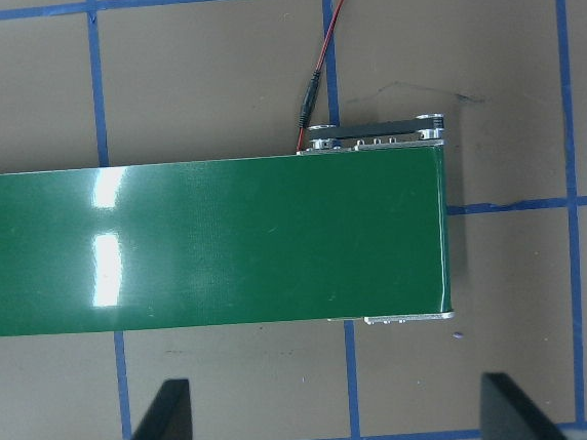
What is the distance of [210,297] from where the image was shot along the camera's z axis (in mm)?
436

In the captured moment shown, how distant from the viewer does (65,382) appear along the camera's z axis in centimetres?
51.4

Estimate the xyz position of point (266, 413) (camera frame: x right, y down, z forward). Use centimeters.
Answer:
(-2.9, 20.7, 51.1)

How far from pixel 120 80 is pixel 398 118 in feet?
0.950

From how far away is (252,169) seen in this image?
1.398ft

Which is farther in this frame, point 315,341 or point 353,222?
point 315,341

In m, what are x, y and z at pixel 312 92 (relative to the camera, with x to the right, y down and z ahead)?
(0.019, -0.130, 0.480)

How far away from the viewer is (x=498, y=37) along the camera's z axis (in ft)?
1.563

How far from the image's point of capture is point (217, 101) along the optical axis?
19.21 inches

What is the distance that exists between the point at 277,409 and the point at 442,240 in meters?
0.253

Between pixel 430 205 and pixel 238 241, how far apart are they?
176 mm

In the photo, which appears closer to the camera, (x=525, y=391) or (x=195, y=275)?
(x=195, y=275)

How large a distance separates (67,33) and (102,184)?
17.9cm

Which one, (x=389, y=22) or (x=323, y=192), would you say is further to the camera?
(x=389, y=22)

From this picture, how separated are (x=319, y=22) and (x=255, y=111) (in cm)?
11.2

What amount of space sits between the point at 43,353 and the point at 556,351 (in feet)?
1.787

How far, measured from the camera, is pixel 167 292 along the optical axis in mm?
437

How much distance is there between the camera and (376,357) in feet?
1.653

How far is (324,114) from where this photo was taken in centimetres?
48.6

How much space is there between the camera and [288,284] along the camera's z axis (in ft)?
1.419

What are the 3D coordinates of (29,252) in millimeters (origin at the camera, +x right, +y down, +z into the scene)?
(-242, 30, 438)
